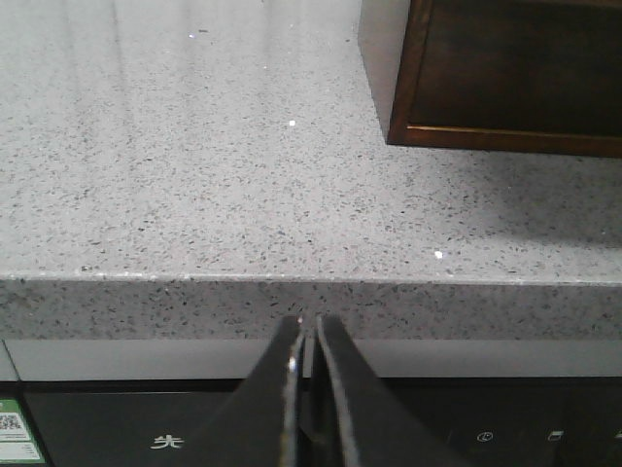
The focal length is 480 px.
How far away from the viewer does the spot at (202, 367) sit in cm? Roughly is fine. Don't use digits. Twenty-two centimetres
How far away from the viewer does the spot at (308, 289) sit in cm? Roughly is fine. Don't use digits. Twenty centimetres
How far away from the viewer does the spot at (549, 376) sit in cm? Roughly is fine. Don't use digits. Twenty-four centimetres
